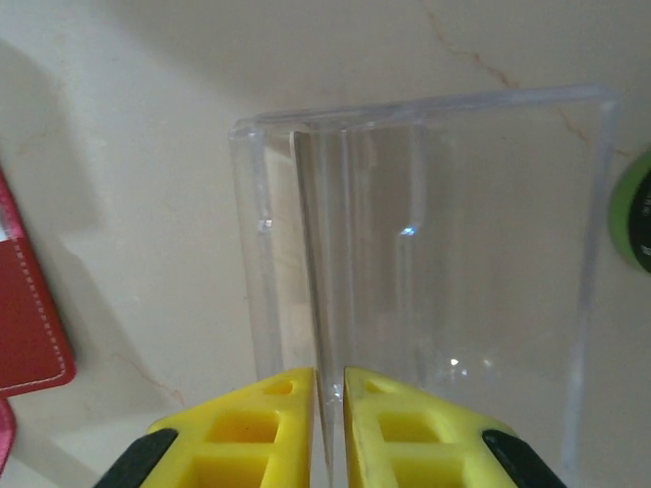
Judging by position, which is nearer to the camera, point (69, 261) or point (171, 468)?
point (171, 468)

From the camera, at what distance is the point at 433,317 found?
0.144 meters

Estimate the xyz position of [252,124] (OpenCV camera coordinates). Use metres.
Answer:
(-0.023, -0.039, 0.131)

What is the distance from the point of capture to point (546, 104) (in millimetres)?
124

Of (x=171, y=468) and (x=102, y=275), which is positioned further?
(x=102, y=275)

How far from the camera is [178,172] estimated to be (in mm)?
136

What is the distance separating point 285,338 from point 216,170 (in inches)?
2.59

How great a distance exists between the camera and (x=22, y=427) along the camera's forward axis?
0.167 m

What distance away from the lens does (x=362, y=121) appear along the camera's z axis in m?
0.128

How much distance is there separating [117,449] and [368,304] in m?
0.125

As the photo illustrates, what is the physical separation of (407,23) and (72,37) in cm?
10.6

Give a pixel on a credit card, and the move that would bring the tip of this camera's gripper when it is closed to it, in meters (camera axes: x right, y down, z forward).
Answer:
(317, 305), offset (-0.003, -0.012, 0.047)

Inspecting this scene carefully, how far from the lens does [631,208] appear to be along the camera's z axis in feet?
0.397

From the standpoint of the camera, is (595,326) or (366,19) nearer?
(366,19)

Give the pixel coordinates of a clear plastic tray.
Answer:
(488, 254)

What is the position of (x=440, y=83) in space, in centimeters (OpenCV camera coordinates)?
(3.7, -5.0, 12.4)

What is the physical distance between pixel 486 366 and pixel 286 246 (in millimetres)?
87

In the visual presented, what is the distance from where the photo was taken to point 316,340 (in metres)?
0.145

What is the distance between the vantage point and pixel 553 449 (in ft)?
0.511
